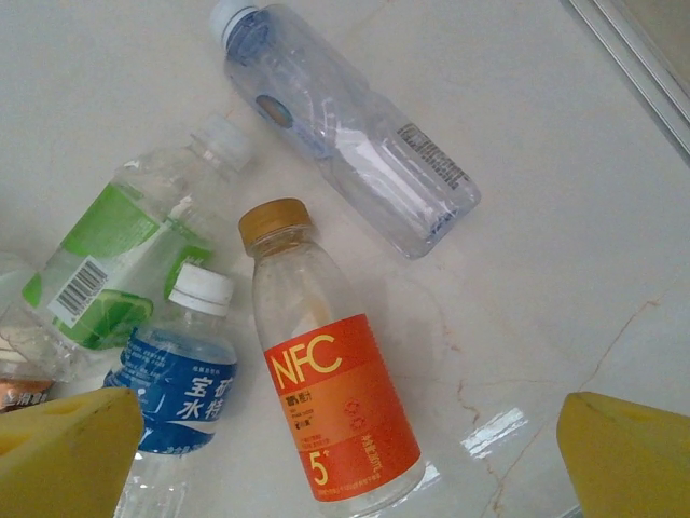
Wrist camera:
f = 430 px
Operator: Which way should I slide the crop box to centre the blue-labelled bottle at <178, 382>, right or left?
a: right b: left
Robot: b
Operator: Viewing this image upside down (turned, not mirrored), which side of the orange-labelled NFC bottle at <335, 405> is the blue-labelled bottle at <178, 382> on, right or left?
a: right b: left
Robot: a
